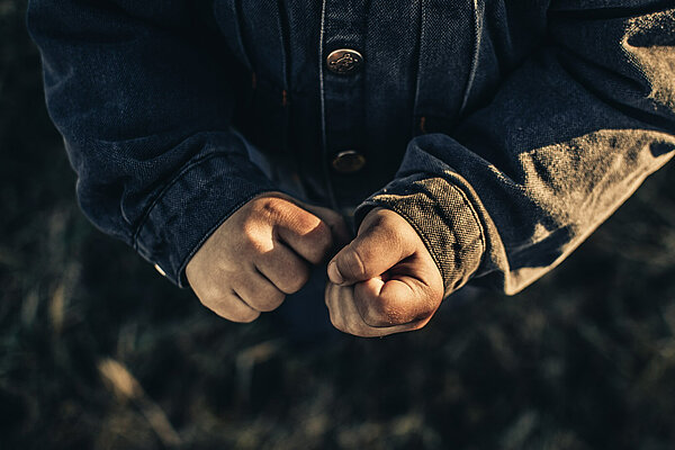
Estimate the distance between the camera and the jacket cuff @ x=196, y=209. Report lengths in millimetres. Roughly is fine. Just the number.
395
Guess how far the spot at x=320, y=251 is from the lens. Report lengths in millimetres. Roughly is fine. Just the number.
383
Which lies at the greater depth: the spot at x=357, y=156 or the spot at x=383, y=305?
spot at x=357, y=156
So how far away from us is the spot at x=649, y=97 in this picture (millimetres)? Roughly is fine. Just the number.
370
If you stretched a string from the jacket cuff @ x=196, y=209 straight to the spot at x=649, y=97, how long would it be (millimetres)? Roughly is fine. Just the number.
245
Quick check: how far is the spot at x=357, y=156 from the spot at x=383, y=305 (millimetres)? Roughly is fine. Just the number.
127
